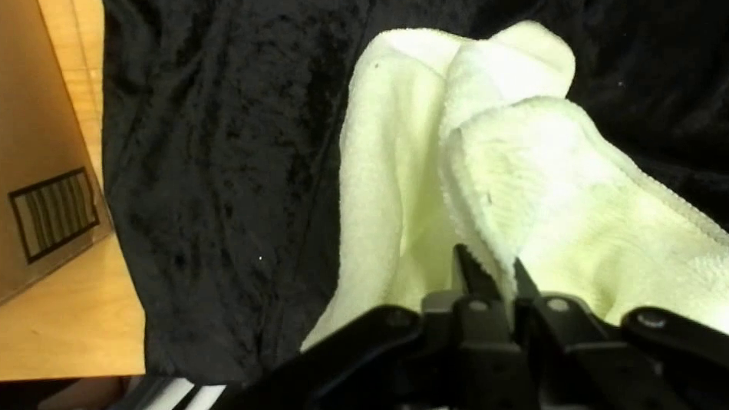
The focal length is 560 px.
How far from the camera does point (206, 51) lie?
345 millimetres

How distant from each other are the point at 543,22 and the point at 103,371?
0.36 m

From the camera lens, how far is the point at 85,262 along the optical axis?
37.7 centimetres

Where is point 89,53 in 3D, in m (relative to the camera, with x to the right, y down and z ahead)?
(-0.166, -0.092, 0.347)

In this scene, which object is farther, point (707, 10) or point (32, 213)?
point (707, 10)

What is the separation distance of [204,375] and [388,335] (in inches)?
12.51

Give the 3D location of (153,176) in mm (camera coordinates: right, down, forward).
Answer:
(-135, -18, 364)

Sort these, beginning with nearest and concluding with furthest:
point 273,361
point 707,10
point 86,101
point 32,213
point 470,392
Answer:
point 470,392
point 32,213
point 707,10
point 86,101
point 273,361

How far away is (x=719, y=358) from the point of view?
10.5 cm

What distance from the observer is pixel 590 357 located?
10.0 centimetres

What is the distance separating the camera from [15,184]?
28.5 centimetres

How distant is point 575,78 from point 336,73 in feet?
0.47

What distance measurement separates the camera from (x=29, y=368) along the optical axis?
1.270ft

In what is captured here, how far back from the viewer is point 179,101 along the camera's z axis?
0.35m

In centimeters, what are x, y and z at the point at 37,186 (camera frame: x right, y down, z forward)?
(-17.1, -0.9, 30.1)

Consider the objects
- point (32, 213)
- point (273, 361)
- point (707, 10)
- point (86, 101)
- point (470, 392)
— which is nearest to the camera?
point (470, 392)

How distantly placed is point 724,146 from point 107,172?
0.39 meters

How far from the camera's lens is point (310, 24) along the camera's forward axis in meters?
0.34

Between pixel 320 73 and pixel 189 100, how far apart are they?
8.3cm

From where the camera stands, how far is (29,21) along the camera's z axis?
0.33m

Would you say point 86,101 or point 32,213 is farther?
point 86,101

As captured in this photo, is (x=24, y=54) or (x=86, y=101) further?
(x=86, y=101)

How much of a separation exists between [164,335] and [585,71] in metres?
0.32
